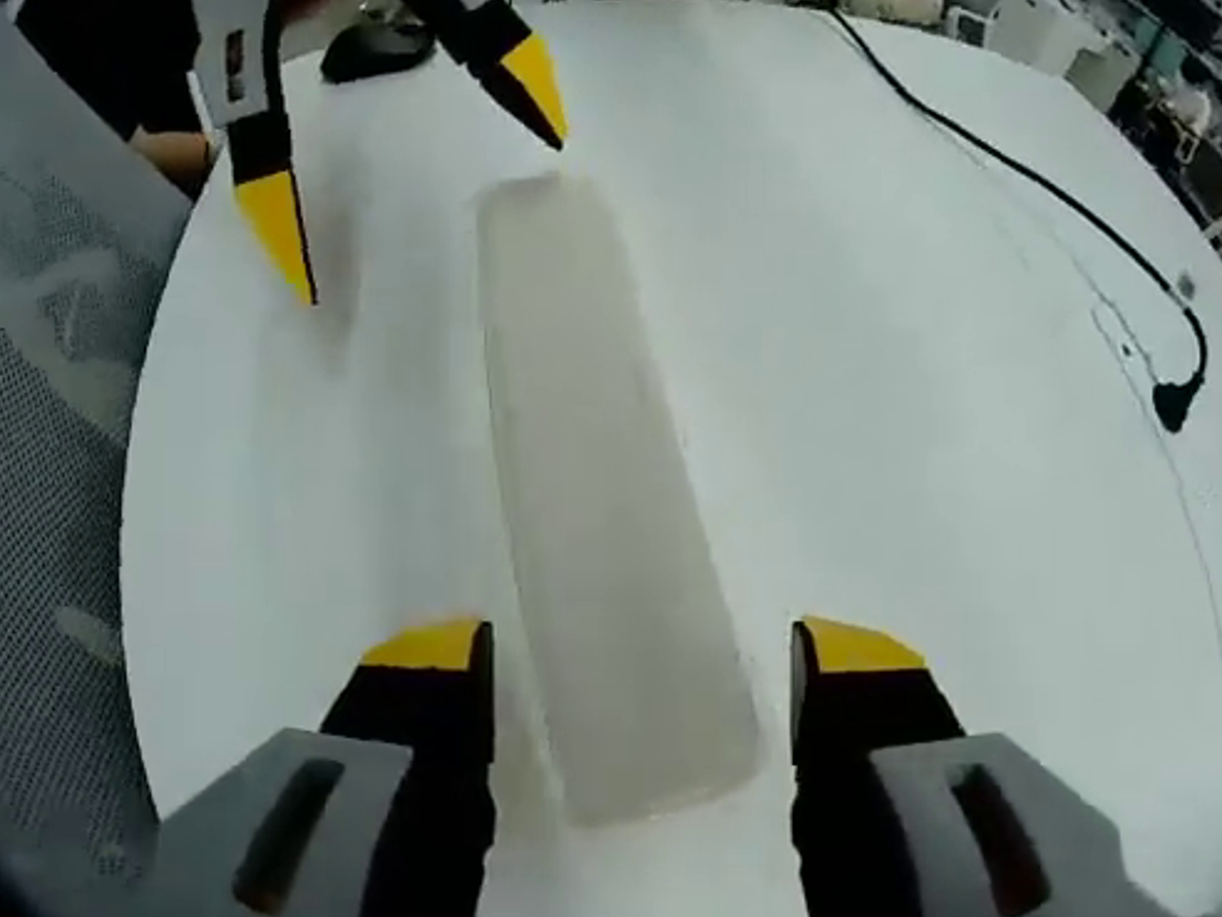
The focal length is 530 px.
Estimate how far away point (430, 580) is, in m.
0.16
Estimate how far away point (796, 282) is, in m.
0.24
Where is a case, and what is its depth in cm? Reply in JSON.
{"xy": [599, 515], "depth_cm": 17.8}
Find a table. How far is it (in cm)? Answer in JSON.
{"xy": [927, 383], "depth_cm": 21.5}
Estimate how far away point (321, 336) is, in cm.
20.7
